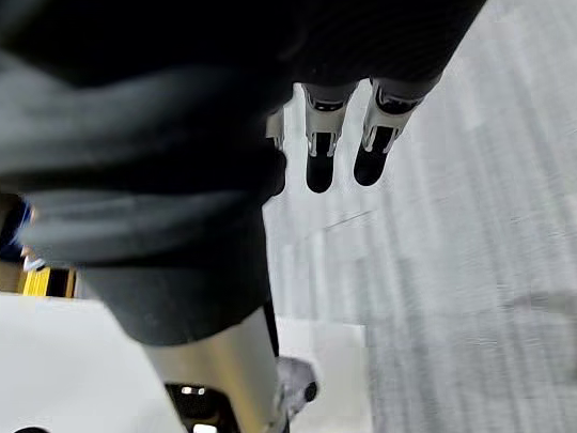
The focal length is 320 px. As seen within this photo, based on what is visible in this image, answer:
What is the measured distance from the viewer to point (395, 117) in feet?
0.426

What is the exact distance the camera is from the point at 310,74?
73 millimetres

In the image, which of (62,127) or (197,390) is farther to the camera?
(197,390)

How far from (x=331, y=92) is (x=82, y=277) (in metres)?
0.096

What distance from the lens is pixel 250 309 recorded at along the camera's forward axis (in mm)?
63

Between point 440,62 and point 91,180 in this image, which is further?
point 440,62

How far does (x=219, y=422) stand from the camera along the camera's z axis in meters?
0.069

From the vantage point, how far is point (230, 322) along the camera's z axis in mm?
61

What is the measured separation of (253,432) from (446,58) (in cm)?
10.1

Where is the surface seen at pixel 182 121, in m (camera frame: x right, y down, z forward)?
(-0.015, -0.013, 0.046)

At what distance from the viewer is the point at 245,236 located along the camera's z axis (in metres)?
0.058

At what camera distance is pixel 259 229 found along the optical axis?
63 mm

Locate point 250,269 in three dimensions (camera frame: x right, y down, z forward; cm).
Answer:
(-0.7, 1.0, 6.1)

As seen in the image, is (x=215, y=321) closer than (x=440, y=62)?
Yes

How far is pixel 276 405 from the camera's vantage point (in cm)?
7.8

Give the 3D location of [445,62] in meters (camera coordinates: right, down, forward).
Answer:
(0.040, -0.039, 0.084)

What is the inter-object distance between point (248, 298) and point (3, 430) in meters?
0.257

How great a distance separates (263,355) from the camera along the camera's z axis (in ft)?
0.230

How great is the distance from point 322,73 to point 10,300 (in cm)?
26.7

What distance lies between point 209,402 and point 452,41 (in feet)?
0.313

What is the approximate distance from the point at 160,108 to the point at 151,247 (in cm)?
2.1
